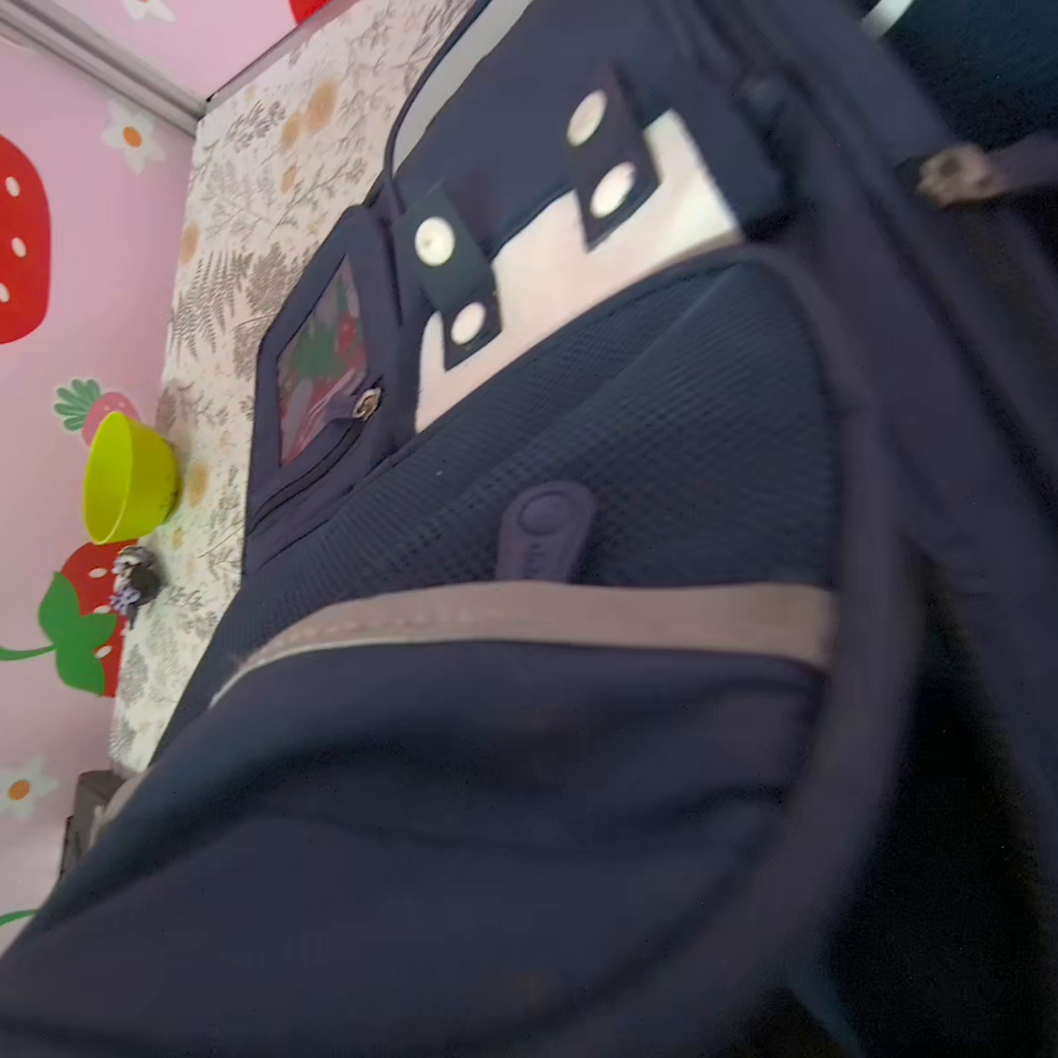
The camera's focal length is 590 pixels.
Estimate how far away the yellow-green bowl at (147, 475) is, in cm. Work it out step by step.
Real size ≈ 9.6 cm
Edge pixels: (124, 538), (139, 422)
Apparent size = √((139 - 124)² + (538 - 422)²) = 117 px
Depth = focal length · real size / apparent size = 590 · 9.6 / 117 = 48.4 cm
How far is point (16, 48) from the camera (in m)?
0.56
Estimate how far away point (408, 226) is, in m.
0.23
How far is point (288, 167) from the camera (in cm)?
48.5
